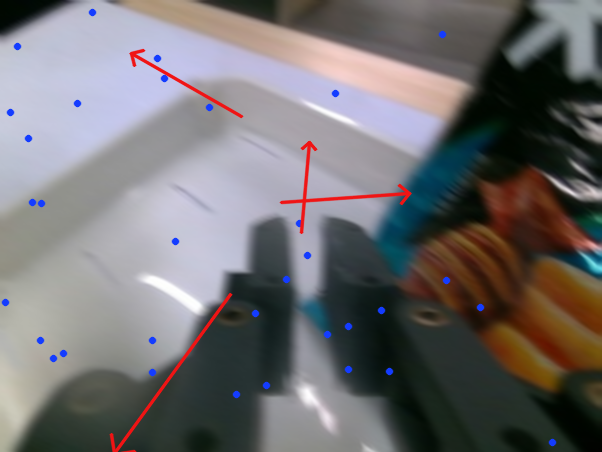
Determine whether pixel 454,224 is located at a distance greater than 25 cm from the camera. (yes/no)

No.

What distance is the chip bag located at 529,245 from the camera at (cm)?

~10.6 cm.

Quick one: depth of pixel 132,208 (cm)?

~23.3 cm.

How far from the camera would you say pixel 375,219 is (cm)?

~21.2 cm.

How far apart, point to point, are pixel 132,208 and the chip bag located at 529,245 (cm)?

~20.1 cm.

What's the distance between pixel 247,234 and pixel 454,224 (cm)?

~11.8 cm.

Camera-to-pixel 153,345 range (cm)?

~17.9 cm.

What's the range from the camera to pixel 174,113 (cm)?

~24.0 cm.

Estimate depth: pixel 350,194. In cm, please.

~22.5 cm.

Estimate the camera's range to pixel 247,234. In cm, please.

~21.3 cm.

